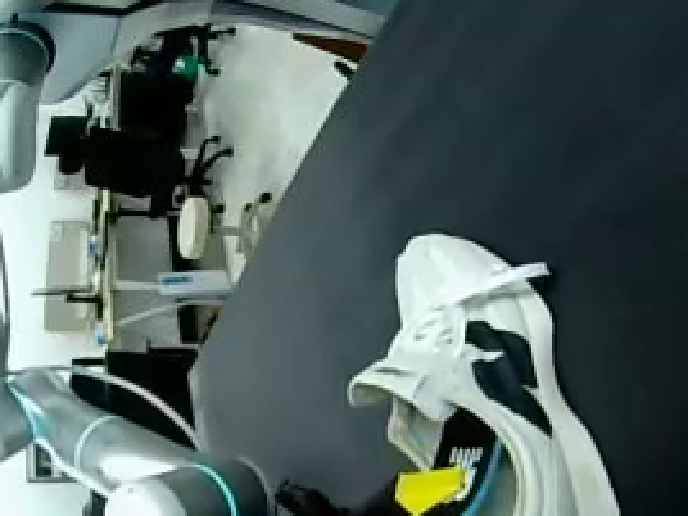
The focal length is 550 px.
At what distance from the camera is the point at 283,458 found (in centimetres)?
75.4

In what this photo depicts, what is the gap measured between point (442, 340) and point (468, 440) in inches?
2.88

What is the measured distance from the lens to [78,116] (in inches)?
183.96

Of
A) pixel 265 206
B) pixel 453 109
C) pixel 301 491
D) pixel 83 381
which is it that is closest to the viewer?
pixel 301 491

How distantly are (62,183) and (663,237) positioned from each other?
183.50 inches

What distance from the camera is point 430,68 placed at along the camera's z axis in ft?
1.80

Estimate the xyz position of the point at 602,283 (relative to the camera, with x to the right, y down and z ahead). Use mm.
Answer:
(182, 9, 354)

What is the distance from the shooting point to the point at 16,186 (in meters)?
0.56

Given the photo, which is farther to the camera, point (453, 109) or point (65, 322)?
point (65, 322)

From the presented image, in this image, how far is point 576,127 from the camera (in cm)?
38.7

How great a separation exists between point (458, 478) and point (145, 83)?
17.416ft

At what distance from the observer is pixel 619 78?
352 mm

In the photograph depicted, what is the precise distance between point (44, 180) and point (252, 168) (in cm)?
224.6

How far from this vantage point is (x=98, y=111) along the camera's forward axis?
4.95 metres

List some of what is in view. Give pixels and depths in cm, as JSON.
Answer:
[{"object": "white shoe", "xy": [504, 394], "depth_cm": 33.3}]

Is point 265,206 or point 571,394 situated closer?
point 571,394

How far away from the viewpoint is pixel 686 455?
273 millimetres

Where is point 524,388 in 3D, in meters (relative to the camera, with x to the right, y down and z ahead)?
(0.123, 0.082, 0.342)
